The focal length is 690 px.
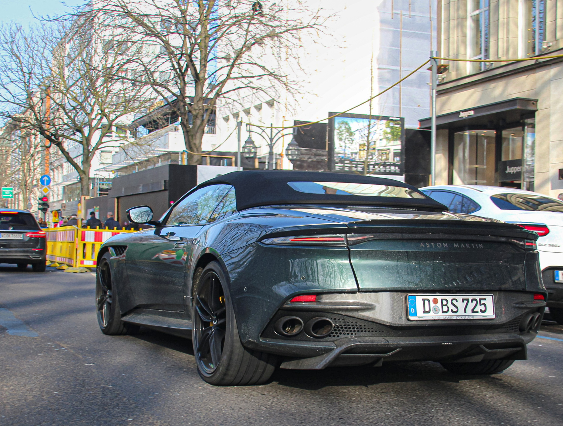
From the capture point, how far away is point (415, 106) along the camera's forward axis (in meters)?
44.4

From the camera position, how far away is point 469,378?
461 centimetres

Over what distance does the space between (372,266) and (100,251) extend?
4037 mm

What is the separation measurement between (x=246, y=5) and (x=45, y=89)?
559 inches

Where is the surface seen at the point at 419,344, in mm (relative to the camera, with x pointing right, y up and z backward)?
(721, -687, -3599)

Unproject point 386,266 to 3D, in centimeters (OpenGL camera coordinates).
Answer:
(55, -28, -364)

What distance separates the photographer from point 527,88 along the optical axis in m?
20.1

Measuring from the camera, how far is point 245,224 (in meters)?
4.15

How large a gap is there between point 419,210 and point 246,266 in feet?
4.69

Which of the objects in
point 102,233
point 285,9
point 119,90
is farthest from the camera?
point 119,90

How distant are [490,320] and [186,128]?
20.5 m

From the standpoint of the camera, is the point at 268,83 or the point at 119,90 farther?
the point at 119,90

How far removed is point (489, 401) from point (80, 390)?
96.9 inches

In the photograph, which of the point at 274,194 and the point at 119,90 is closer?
the point at 274,194

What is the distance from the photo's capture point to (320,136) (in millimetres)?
37569

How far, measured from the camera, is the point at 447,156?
24781 mm

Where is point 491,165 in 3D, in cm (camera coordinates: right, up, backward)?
(700, 158, -2305)

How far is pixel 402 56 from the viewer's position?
44.0 meters

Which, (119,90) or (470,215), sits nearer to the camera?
(470,215)

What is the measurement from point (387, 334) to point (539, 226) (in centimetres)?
437

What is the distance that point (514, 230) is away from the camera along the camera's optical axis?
159 inches

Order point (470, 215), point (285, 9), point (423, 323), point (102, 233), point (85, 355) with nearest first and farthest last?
point (423, 323) < point (470, 215) < point (85, 355) < point (102, 233) < point (285, 9)

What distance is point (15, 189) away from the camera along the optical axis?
7819 centimetres
